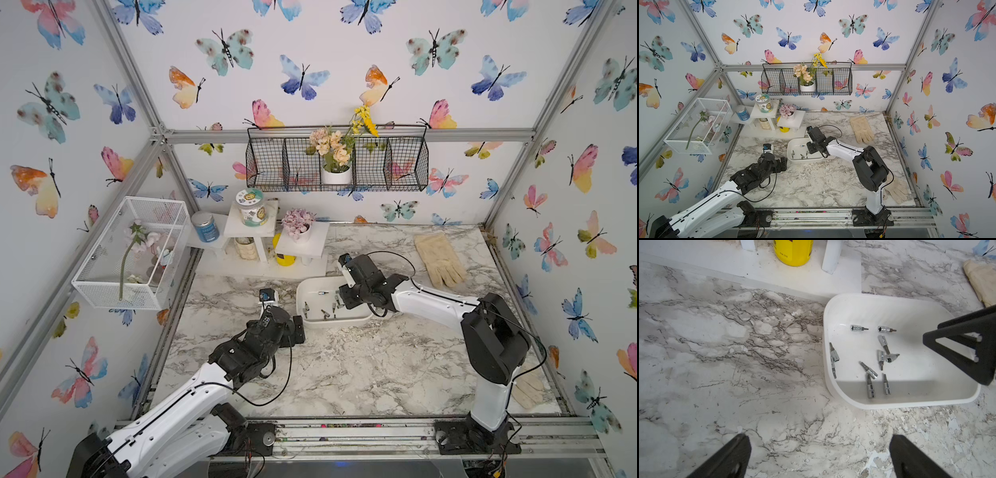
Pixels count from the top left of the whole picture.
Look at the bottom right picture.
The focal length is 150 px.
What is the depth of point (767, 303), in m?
0.271
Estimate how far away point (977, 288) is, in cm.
40.5
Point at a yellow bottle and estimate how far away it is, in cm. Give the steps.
Location: (793, 241)
Opposite edges: (773, 243), (813, 243)
Size in the image = 813 - 773 = 40 px
True size ≈ 6.9 cm
Distance from the camera = focal length × true size / size in the image = 150 × 6.9 / 40 = 25.9 cm
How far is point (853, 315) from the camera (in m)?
0.271
